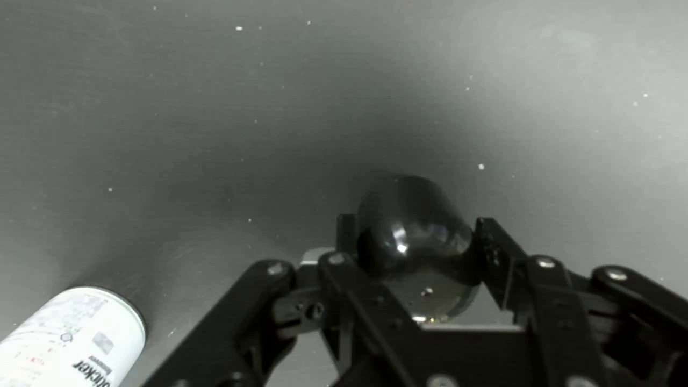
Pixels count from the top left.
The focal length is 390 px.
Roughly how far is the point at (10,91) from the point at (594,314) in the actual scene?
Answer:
Measured point to point, the point at (10,91) and the point at (594,314) are 9.3 inches apart.
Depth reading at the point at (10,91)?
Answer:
In camera coordinates, the point at (10,91) has a depth of 6.6 inches.
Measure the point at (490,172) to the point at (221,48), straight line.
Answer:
The point at (490,172) and the point at (221,48) sit about 5.1 inches from each other.
